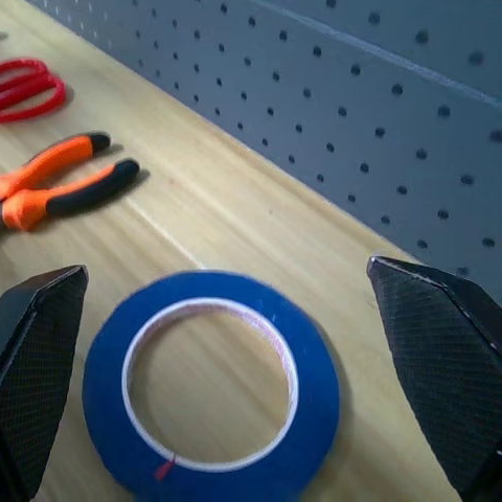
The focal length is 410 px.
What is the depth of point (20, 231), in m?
0.258
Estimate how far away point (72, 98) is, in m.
0.351
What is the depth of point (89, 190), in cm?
26.1
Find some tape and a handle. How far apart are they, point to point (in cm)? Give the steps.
Tape: at (276, 473), depth ~ 16.7 cm
Handle: at (27, 206), depth ~ 24.8 cm
Offset in the image plane ~ 17.8 cm
Depth offset = 24.8 - 16.7 = 8.1 cm
Straight-line distance = sqrt(offset in the image plane**2 + depth offset**2) = sqrt(17.8**2 + 8.1**2) = 19.6 cm
